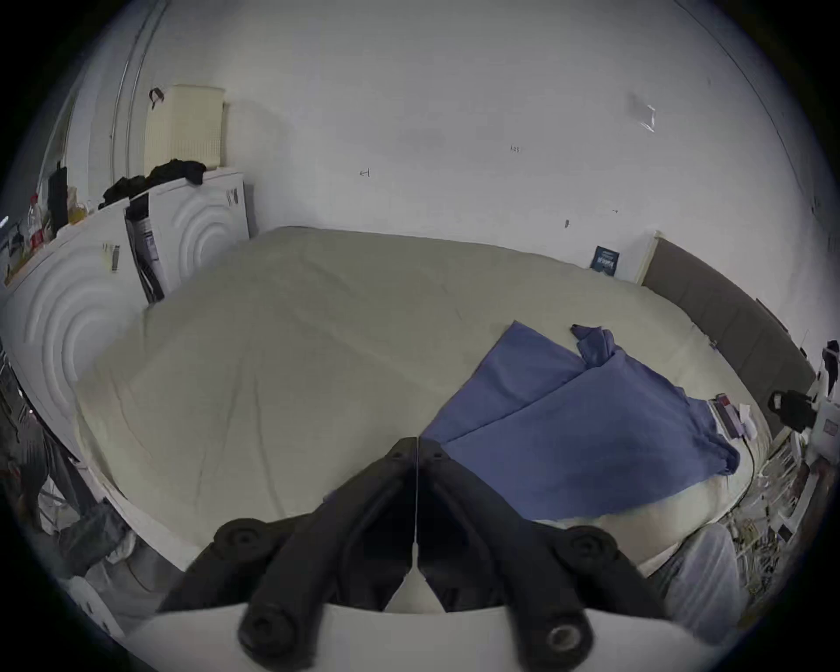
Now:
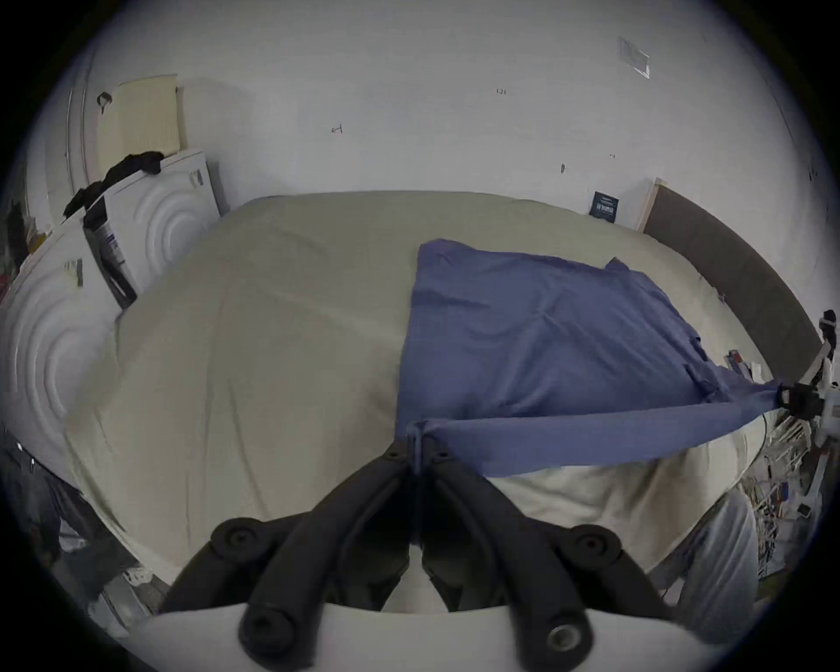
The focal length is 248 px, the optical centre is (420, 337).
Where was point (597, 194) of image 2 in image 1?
[599, 249]
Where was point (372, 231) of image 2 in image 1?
[387, 274]
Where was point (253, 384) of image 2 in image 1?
[276, 386]
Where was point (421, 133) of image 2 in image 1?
[440, 184]
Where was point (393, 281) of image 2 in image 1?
[399, 320]
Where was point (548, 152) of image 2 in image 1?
[554, 208]
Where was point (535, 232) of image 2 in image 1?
[531, 285]
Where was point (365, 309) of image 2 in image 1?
[374, 340]
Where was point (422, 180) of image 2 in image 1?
[437, 228]
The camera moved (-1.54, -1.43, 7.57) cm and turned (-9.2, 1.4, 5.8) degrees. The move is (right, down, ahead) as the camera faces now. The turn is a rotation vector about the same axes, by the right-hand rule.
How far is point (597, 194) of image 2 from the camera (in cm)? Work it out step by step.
Match in image 1: (599, 249)
Lens distortion: too large to triangulate
Estimated depth ≈ 90.2 cm
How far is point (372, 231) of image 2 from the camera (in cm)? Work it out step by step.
Match in image 1: (387, 274)
Lens distortion: small
With the camera's turn undone = (387, 274) rotated by (9.2, -1.4, -5.8) degrees = (370, 233)
Disparity in x = 370 − 372 = -2 px, too small to triangulate
Estimated depth ≈ 52.7 cm
